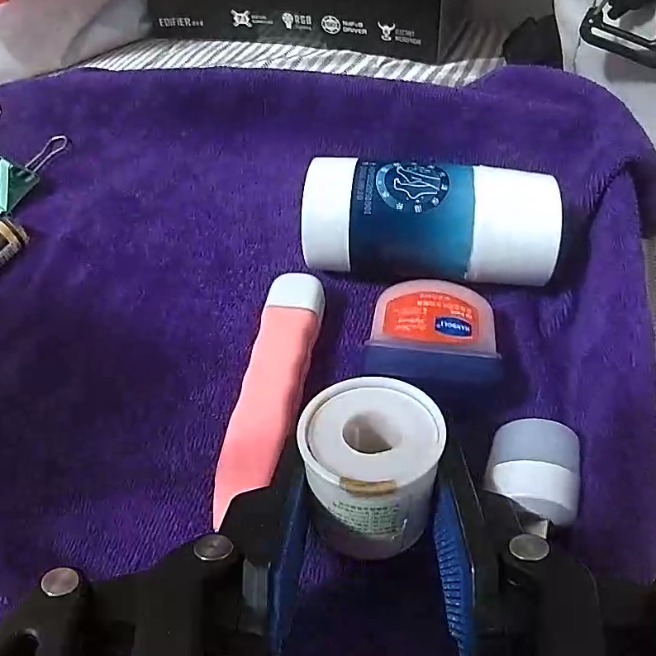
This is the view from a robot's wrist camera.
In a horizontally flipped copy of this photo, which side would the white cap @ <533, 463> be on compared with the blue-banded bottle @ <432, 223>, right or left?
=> Left
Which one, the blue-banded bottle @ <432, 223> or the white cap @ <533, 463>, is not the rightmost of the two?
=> The blue-banded bottle
